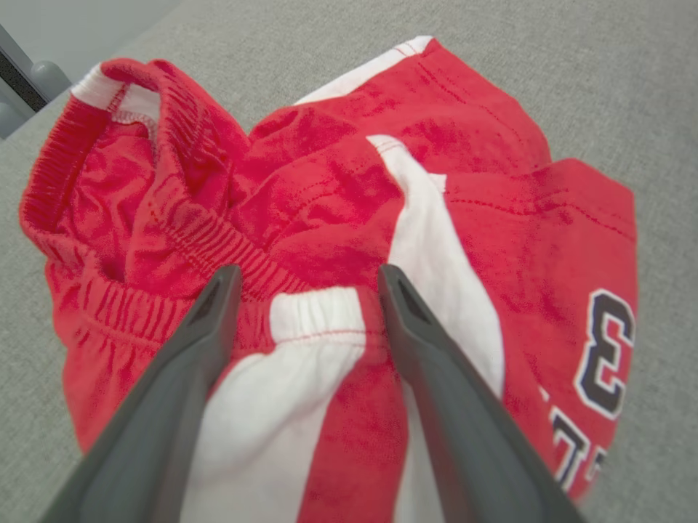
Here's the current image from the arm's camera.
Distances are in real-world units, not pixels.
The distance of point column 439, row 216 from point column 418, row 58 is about 10 centimetres.
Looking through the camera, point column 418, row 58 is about 18 centimetres away.
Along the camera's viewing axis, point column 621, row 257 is 11 centimetres out.
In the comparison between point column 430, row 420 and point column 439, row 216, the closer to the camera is point column 430, row 420.
